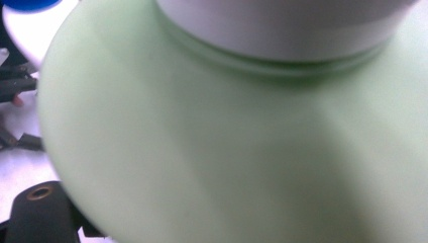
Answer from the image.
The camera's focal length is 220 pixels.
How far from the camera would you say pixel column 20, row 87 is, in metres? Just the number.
0.312
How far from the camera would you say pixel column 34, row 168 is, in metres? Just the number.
0.305
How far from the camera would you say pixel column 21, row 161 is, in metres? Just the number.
0.306
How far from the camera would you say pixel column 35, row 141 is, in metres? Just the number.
0.294
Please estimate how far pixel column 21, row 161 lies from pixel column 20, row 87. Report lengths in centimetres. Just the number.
10.5
